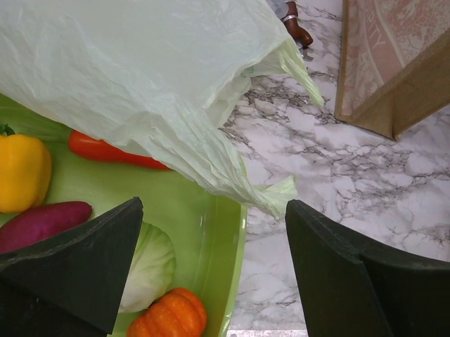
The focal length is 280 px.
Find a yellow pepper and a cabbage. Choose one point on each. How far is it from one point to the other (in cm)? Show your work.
Yellow pepper: at (25, 164), depth: about 27.0 cm
Cabbage: at (152, 269), depth: about 26.0 cm
Difference across the image: about 16.3 cm
Depth difference = 27.0 - 26.0 = 1.0 cm
Distance = sqrt(difference across the image^2 + depth difference^2) = sqrt(16.3^2 + 1.0^2) = 16.3 cm
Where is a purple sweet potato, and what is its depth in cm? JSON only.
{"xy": [44, 221], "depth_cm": 27.8}
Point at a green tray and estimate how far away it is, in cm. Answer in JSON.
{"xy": [204, 224], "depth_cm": 37.2}
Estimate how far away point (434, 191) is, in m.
0.524
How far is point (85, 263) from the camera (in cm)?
8.7
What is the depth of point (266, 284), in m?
0.378
